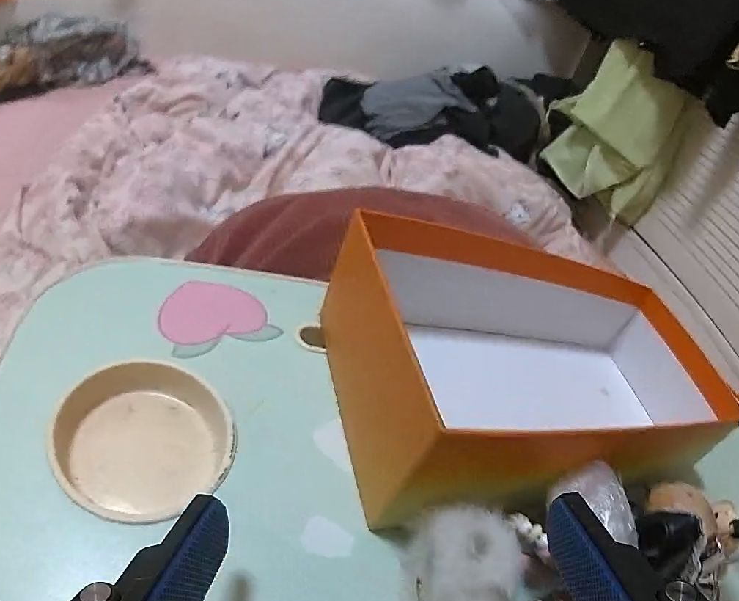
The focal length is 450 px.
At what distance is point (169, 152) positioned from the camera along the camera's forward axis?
1.814 feet

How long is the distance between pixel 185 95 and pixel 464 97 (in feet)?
2.262

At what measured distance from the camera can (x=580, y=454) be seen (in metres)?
0.149

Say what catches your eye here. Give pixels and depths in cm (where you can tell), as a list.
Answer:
- orange box (388, 421): 15.1 cm
- small plush toy (682, 509)
- pale green table (22, 538): 10.8 cm
- white fluffy scrunchie (462, 575): 11.9 cm
- pink quilted bed (168, 172): 51.8 cm

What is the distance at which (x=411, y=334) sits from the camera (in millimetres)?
264

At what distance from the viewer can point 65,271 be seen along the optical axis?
397mm

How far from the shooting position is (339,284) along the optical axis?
0.222m

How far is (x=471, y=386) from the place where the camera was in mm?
244

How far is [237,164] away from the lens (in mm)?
619

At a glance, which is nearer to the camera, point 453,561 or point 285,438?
point 453,561

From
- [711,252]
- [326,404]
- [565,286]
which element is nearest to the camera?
[326,404]

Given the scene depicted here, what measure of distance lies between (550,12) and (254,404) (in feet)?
5.201

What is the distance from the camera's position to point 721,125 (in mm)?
690

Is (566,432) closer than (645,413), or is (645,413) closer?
(566,432)

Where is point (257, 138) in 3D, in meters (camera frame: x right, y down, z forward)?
(-0.171, -0.254, 0.653)

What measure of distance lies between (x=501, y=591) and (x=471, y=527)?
0.081ft

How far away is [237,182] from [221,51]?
0.848 m

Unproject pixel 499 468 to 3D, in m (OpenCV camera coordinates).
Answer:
(0.044, 0.055, 0.139)
